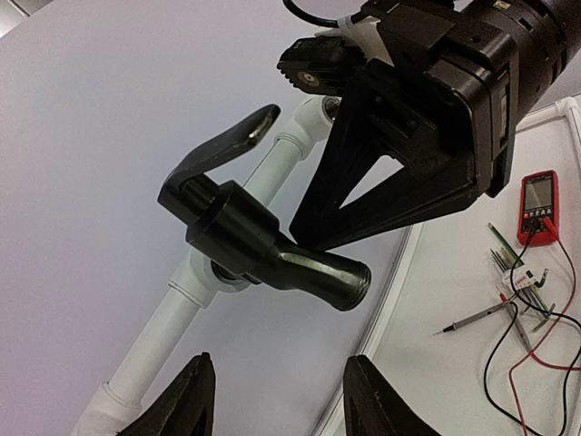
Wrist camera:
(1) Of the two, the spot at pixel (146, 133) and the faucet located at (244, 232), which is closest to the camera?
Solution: The closer one is the faucet located at (244, 232).
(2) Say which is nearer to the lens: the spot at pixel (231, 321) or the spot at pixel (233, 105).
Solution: The spot at pixel (231, 321).
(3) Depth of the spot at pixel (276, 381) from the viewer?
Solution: 48.7 cm from the camera.
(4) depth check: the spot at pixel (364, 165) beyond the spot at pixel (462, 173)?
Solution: Yep.
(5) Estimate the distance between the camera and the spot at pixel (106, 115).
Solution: Roughly 42.9 cm from the viewpoint.
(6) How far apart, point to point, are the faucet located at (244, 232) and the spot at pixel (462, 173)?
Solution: Around 8.2 cm, point to point.
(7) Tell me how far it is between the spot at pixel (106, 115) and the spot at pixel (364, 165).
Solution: About 45.3 cm.
